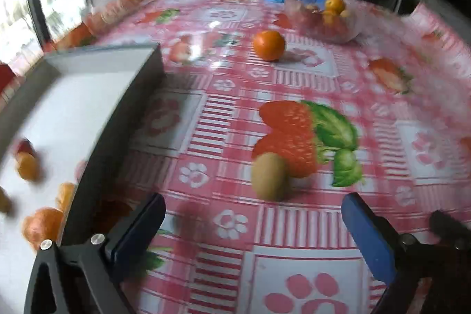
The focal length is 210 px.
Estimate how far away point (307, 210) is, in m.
0.122
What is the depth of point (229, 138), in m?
0.154
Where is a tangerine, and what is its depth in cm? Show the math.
Position in the image: (269, 44)
Endpoints: (252, 45), (285, 45)
Apparent span = 285 - 252 = 33 px
Physical span ≈ 3.4 cm
Depth = focal length * physical span / apparent span = 210 * 3.4 / 33 = 21.6 cm
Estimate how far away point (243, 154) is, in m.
0.146
